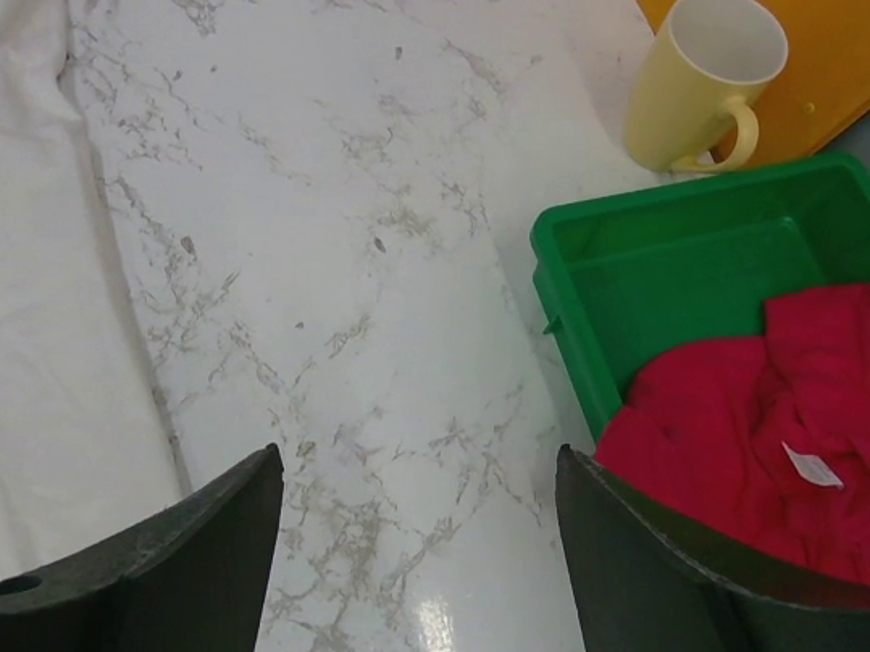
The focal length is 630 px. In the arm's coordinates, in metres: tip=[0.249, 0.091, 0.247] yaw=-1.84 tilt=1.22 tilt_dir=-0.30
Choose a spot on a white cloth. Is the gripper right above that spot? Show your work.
White cloth: pixel (42, 449)
Going straight down, the gripper lands at: (389, 553)
Offset right in the image ≈ -0.204 m
Offset up in the image ≈ 0.058 m
Image right, in the arm's axes = (cos(yaw), sin(yaw)) = (cos(-1.84), sin(-1.84)) = (-0.266, -0.964)
Image up, in the arm's axes = (-sin(yaw), cos(yaw)) = (0.964, -0.266)
Move = offset right × image right + offset up × image up = -0.204 × (-0.266, -0.964) + 0.058 × (0.964, -0.266) = (0.110, 0.181) m
Target = tip + move = (0.249, 0.091) + (0.110, 0.181) = (0.359, 0.272) m
Length of the move = √(0.110² + 0.181²) = 0.212 m
Lined up (within 0.02 m)? 0.212 ≥ 0.02, so no
